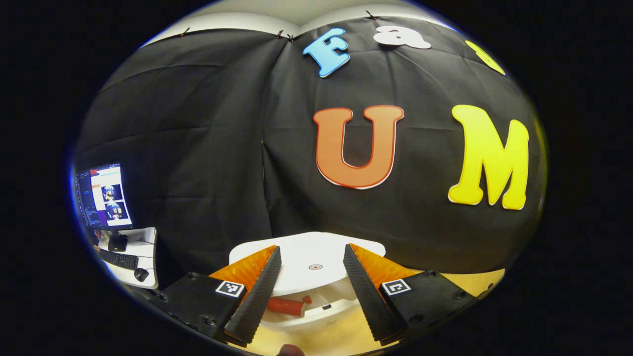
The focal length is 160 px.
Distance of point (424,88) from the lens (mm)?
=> 307 mm
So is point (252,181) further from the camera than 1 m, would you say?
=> no
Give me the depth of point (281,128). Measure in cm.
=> 62.6 cm
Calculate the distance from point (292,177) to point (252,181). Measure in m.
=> 0.202 m
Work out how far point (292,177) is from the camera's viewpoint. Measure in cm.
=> 64.4 cm
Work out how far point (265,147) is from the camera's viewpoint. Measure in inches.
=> 26.9 in
